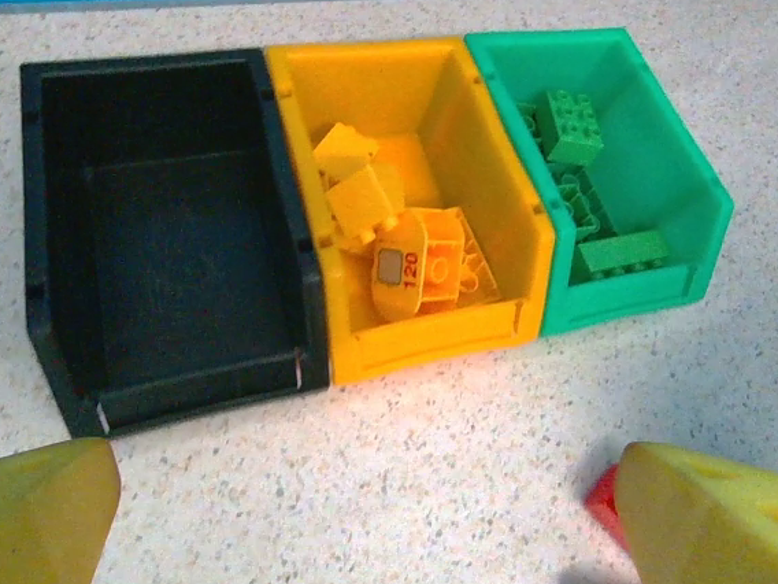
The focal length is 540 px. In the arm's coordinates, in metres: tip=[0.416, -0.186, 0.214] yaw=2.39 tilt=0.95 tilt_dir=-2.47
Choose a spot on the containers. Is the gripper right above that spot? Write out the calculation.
Containers: pixel (426, 343)
Going straight down, the gripper lands at: (285, 516)
Gap right in the image ≈ 0.065 m
Gap up in the image ≈ 0.081 m
Image right, in the arm's axes = (cos(yaw), sin(yaw)) = (cos(2.39), sin(2.39)) = (-0.731, 0.683)
Image up, in the arm's axes = (-sin(yaw), cos(yaw)) = (-0.683, -0.731)
Move = gap right * image right + gap up * image up = 0.065 * (-0.731, 0.683) + 0.081 * (-0.683, -0.731) = (-0.103, -0.015) m
Target = tip + move = (0.416, -0.186) + (-0.103, -0.015) = (0.313, -0.201) m
Distance to move = sqrt((-0.103)^2 + (-0.015)^2) = 0.104 m
Lined up (within 0.02 m)? 0.104 >= 0.02, so no
